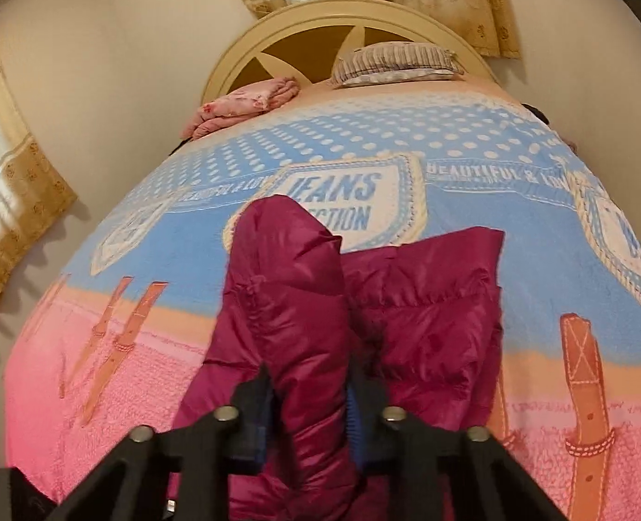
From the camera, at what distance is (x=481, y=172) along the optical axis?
392 millimetres

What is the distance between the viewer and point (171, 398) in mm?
248

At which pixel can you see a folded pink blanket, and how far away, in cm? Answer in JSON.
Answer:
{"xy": [244, 107], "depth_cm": 108.8}

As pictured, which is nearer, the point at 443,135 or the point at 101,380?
the point at 101,380

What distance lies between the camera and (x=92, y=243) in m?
0.73

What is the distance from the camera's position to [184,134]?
1220mm

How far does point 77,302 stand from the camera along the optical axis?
0.48 m

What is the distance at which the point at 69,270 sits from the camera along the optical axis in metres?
0.66

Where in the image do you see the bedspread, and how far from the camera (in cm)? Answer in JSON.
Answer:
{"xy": [119, 374], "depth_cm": 28.9}

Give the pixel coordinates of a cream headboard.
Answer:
(304, 33)

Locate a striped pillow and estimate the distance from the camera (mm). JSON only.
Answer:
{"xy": [396, 63], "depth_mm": 990}

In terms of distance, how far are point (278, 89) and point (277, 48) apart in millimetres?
381

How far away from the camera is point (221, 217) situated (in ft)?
1.65

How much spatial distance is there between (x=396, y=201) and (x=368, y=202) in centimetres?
4.0

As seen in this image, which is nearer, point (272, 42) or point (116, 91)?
point (272, 42)

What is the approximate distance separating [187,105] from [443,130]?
6.059ft

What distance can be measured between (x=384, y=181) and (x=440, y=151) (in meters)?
0.15

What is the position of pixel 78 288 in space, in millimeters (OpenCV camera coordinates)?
(-614, 54, 532)

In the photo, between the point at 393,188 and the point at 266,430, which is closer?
the point at 266,430

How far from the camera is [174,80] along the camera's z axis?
5.018 feet

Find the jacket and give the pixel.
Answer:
(433, 310)

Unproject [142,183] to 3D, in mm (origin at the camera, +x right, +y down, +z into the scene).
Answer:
(-743, -342, 1009)
